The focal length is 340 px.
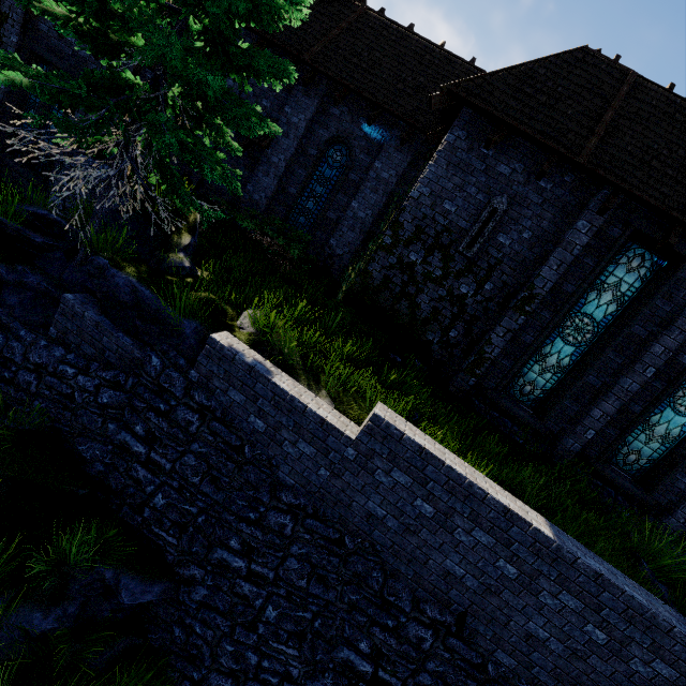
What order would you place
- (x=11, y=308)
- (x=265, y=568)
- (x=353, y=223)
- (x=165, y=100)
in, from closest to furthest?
(x=265, y=568)
(x=165, y=100)
(x=11, y=308)
(x=353, y=223)

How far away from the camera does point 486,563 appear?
5305 mm

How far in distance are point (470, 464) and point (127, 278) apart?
7.26 m

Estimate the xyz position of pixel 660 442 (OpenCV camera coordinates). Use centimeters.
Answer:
(790, 246, 852)

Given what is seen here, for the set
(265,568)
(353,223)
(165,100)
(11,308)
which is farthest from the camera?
(353,223)

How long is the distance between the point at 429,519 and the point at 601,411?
5818mm

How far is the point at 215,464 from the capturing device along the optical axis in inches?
240

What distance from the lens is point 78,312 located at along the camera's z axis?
21.3 ft

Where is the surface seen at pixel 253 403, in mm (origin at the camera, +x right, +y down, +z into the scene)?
(-1532, 1037, 5871)

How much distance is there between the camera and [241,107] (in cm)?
637

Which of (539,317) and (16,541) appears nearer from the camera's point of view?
(16,541)

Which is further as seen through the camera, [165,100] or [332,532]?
[165,100]

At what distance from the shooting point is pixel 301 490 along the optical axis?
590 centimetres

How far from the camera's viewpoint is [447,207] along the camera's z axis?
885cm

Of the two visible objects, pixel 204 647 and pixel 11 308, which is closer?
pixel 204 647

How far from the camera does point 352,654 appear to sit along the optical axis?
5750mm

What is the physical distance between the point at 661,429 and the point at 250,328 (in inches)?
402

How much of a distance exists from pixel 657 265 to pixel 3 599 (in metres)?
13.5

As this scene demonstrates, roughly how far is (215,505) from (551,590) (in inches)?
218

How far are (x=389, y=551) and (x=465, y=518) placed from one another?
55.4 inches

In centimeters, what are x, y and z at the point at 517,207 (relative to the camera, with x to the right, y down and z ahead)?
(430, -335, 848)

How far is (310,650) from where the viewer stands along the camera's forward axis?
5906mm

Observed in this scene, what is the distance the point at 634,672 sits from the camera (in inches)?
197
